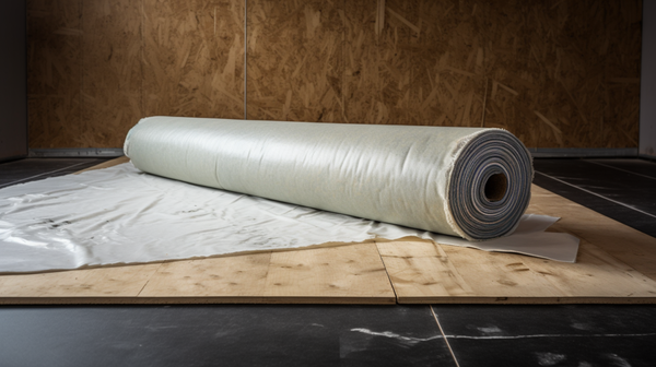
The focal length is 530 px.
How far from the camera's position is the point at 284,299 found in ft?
5.06

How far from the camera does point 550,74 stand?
19.4ft

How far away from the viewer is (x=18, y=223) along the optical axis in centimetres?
237

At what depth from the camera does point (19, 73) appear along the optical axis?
5.31 metres

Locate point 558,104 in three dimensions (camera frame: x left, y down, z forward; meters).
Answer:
(-2.60, -0.90, 5.98)

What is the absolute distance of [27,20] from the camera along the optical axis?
5.44 meters

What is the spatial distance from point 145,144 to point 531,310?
3015 millimetres

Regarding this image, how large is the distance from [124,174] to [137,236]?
192cm

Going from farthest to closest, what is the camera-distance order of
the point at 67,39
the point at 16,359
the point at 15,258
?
the point at 67,39 > the point at 15,258 > the point at 16,359

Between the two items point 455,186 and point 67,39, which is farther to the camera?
point 67,39

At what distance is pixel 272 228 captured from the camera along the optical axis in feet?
7.89

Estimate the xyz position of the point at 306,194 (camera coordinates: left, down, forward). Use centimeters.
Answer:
(11, 6, 272)

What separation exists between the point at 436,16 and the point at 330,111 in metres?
1.55

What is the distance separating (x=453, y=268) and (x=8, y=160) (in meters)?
4.87

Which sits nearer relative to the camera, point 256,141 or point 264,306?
point 264,306

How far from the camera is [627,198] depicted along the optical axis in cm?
337

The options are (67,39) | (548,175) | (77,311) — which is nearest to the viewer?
(77,311)

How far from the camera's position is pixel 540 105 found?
597cm

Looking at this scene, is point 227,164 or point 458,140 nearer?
point 458,140

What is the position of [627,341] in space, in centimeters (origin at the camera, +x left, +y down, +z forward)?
(-74, 39, 132)

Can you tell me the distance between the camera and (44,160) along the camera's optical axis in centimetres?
536

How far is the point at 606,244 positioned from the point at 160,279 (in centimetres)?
175

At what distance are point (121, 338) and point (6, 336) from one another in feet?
0.93
